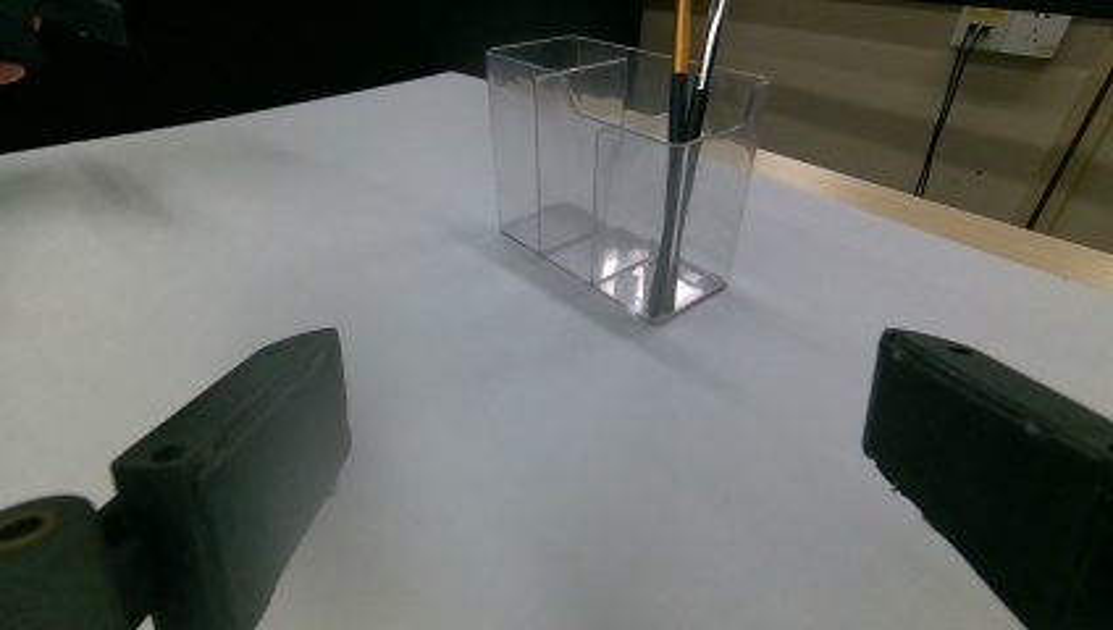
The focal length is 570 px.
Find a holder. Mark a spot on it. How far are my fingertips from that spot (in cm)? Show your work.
Where the fingertips would meet: at (600, 357), depth: about 11.2 cm
Holder: at (626, 169), depth: about 23.3 cm
Ahead = object depth - fingertip depth = 23.3 - 11.2 = 12.1 cm
Right of the fingertips: about 2.0 cm
Down from the fingertips: about -6.8 cm
Distance = sqrt(ahead^2 + right^2 + down^2) = sqrt(12.1^2 + 2.0^2 + (-6.8)^2) = 14.0 cm
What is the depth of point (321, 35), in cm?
118.2
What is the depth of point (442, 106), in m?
0.545
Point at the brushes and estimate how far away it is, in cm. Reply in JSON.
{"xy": [681, 158], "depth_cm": 21.4}
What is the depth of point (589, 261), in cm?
27.6
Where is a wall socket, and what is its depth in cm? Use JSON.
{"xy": [1006, 30], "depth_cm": 107.2}
